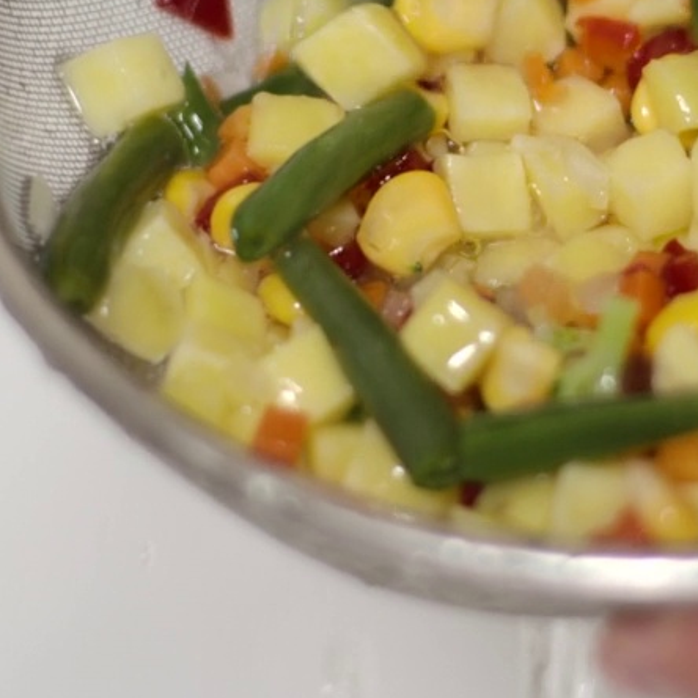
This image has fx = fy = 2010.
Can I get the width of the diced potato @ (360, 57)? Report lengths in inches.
0.5 in.

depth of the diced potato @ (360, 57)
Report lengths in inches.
10.7 in.

